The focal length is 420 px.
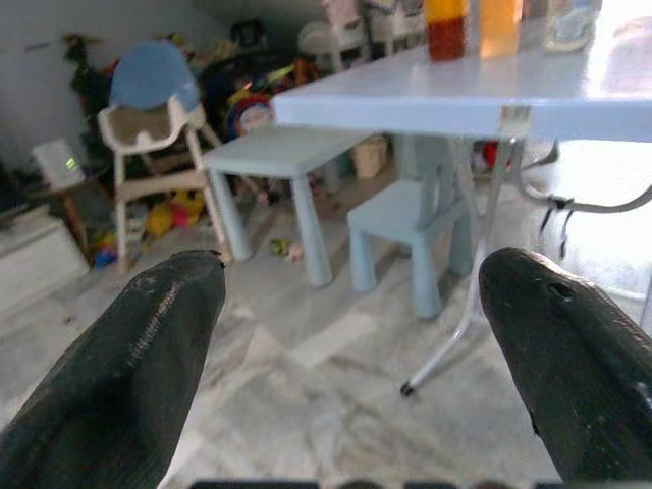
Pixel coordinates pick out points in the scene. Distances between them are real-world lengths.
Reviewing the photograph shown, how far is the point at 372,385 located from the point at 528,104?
2.633 ft

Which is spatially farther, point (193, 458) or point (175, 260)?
point (193, 458)

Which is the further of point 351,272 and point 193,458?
point 351,272

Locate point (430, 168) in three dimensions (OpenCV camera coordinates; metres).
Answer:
(0.253, -0.187, 1.059)

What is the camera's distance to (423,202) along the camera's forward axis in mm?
1101

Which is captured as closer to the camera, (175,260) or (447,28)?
(175,260)

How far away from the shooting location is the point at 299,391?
106.2 centimetres

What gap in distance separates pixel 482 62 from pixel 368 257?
2.584ft

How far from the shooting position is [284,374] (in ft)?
3.671

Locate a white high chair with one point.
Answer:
[153, 122]

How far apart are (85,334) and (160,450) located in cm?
2.4

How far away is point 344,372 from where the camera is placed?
109.1cm

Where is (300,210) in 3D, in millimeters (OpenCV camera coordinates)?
(-95, -100, 1303)

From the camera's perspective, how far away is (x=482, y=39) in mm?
624

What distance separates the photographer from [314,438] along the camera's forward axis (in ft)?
3.086

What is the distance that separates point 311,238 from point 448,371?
571mm

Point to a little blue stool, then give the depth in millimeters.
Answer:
[402, 229], 1137 millimeters

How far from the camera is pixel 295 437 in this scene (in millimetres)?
951

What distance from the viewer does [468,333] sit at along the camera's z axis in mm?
1142
